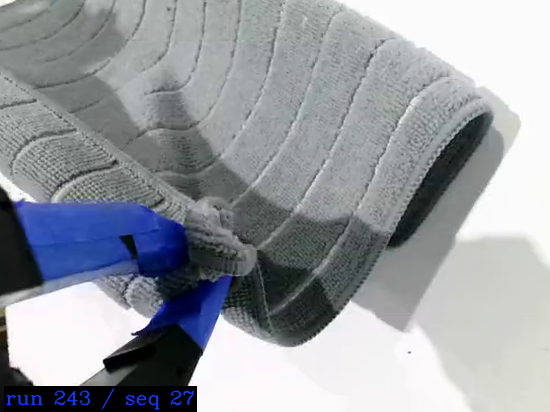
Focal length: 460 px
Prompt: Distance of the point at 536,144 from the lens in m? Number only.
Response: 0.158

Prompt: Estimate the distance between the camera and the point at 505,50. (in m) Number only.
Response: 0.158

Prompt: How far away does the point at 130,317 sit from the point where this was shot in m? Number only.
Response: 0.391

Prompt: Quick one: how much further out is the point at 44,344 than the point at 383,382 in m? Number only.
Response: 0.353

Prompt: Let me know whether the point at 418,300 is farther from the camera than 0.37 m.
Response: No.

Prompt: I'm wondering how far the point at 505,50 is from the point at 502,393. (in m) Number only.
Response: 0.130

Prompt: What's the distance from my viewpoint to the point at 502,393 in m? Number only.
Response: 0.182

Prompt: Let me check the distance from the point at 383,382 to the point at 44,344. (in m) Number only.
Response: 0.502

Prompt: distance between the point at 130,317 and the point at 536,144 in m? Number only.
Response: 0.337

